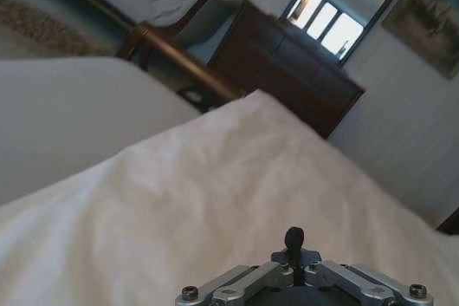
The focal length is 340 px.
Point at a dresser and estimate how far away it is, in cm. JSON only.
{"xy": [261, 55], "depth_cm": 269.6}
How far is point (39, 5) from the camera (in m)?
2.297
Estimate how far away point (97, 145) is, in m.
0.744
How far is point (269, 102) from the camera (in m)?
1.299
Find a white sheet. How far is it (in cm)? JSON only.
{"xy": [98, 251], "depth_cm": 31.4}
